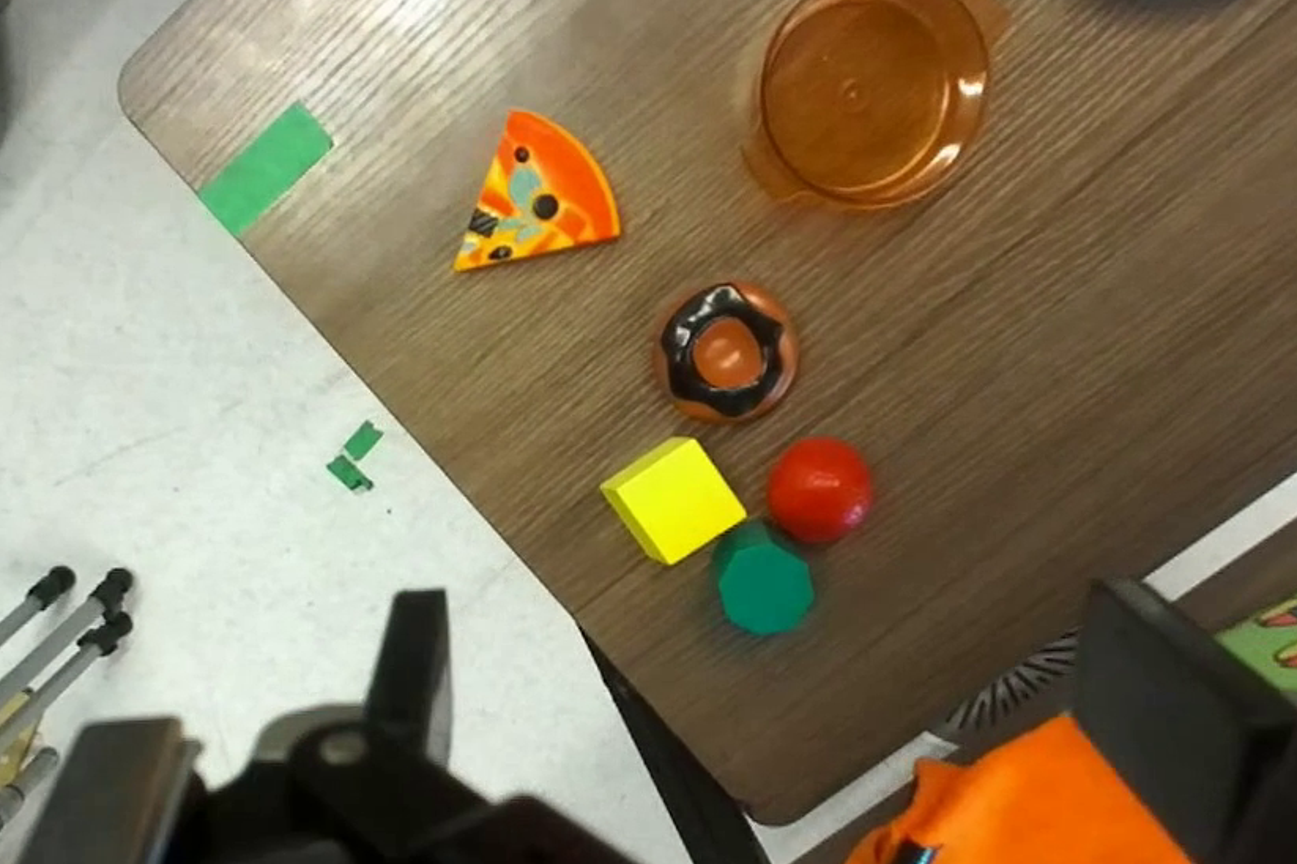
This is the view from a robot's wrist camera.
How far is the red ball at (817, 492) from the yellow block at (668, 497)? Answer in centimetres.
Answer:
6.0 cm
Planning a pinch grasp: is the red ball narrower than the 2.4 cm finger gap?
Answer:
No
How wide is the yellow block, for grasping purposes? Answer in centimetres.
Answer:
4.4 cm
